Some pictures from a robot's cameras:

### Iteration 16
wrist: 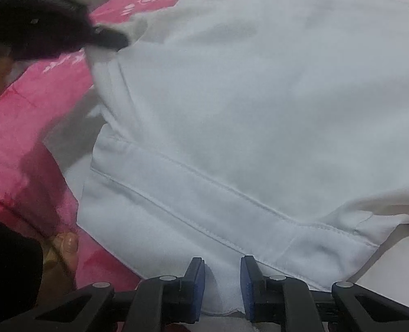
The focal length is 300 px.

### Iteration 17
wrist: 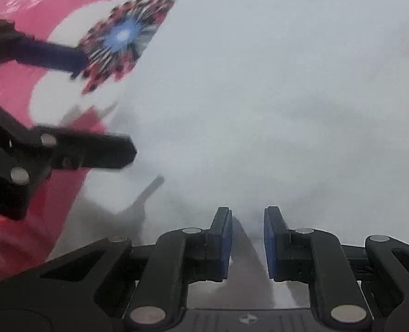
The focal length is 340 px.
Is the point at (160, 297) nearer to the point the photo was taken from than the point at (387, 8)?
yep
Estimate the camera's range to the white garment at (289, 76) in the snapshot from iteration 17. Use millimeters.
approx. 204mm
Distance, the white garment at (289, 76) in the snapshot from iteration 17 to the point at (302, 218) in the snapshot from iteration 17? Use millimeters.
approx. 88mm
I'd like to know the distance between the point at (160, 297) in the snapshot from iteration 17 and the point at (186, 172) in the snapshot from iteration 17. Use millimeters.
approx. 139mm
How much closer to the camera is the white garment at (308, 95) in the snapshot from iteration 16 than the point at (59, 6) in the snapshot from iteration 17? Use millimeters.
235mm
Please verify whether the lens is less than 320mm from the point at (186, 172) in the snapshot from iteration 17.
yep
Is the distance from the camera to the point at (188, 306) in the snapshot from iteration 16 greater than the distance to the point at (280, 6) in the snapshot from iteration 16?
nope
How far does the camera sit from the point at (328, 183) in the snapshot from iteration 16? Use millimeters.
approx. 139mm
